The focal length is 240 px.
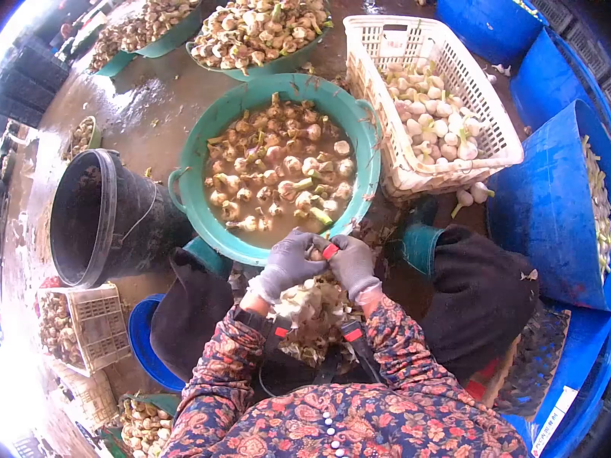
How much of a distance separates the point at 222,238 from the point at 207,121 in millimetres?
356

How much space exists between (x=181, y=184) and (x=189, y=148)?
11.6 cm

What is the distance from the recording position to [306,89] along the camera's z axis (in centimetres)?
59.2

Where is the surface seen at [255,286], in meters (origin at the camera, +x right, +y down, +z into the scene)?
(-0.078, 0.090, 0.354)

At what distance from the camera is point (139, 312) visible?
45.3cm

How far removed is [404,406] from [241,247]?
47.1 cm

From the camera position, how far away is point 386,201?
67.5 centimetres

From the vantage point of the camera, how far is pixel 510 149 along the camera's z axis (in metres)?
0.397

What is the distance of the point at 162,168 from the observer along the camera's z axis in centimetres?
76.1

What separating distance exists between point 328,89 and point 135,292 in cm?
101.2

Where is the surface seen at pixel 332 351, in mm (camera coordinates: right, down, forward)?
(64, 285, 496)

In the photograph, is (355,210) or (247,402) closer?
(247,402)

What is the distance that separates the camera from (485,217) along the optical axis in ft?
2.017

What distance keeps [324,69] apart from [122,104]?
104.6cm

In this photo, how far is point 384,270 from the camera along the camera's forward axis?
2.110ft

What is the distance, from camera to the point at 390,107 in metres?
0.424

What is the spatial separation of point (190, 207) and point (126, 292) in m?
0.588

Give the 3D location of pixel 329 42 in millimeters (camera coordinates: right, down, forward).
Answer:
(103, -767, 737)

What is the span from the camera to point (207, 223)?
56.3 cm
